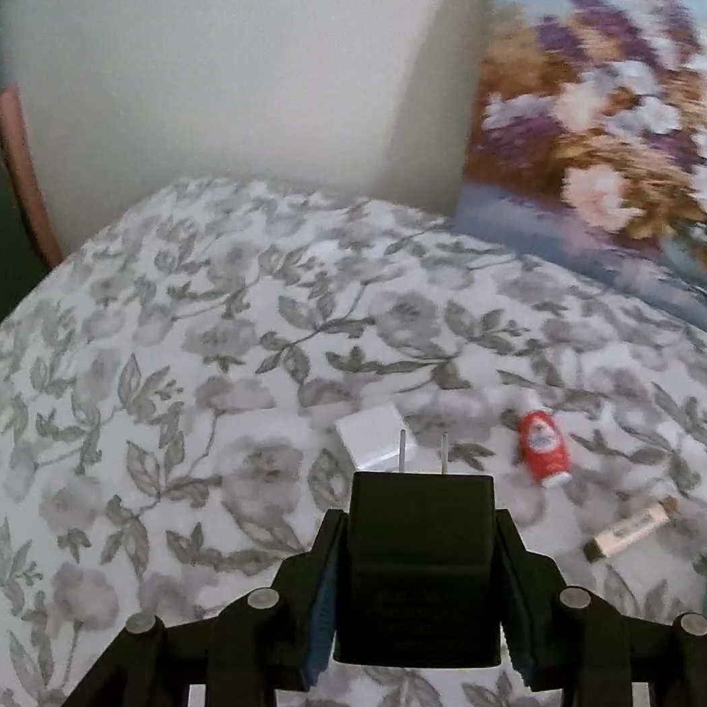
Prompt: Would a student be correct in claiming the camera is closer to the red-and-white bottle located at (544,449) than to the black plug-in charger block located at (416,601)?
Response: no

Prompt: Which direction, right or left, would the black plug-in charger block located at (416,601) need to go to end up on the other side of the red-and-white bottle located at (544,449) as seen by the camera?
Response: right

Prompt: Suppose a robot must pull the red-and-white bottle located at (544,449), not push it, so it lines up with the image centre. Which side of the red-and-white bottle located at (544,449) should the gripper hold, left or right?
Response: left

